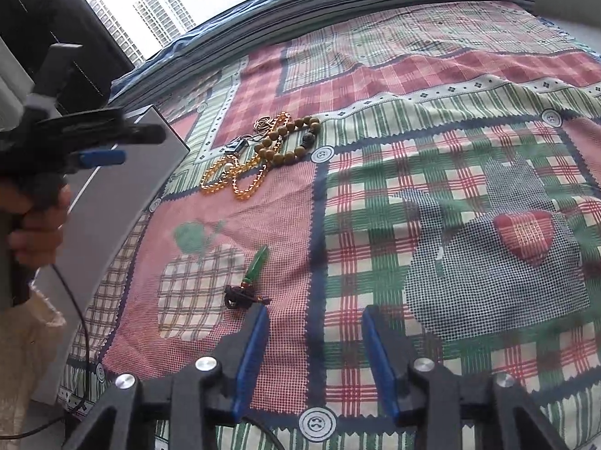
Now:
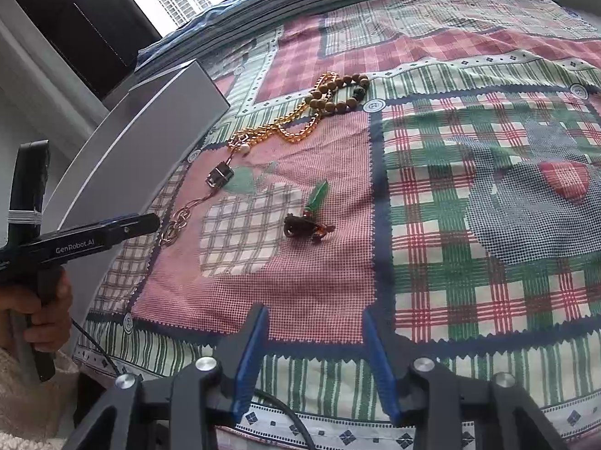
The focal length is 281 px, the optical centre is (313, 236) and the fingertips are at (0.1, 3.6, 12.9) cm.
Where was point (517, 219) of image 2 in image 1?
[462, 289]
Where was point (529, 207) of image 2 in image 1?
[478, 273]
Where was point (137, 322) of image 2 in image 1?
[107, 373]
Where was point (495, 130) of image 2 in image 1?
[450, 178]
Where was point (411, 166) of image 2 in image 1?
[351, 230]
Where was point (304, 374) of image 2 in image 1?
[246, 436]
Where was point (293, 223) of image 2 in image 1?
[231, 297]
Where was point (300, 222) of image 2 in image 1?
[236, 296]
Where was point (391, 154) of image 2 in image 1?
[331, 216]
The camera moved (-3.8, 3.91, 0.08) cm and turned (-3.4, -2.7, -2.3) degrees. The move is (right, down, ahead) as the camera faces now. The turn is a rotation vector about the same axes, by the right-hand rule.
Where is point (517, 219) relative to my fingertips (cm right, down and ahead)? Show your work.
In image 1: (462, 289)
Lens distortion: too large to triangulate
Depth by eye ~ 15.1 cm
Right of the camera ~ 13.6 cm
Down from the camera ~ -1.2 cm
Offset = (right, down, depth) - fingertips = (13.6, -1.2, 15.1) - (0.1, 3.6, 12.9) = (13.5, -4.8, 2.2) cm
Between the fingers? no
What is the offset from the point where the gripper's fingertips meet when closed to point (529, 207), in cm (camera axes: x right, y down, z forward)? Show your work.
In image 1: (478, 273)
Lens distortion: too large to triangulate
Depth by eye ~ 15.3 cm
Right of the camera ~ 15.1 cm
Down from the camera ~ -2.1 cm
Offset = (right, down, depth) - fingertips = (15.1, -2.1, 15.3) - (0.1, 3.6, 12.9) = (15.0, -5.7, 2.4) cm
Between the fingers? no
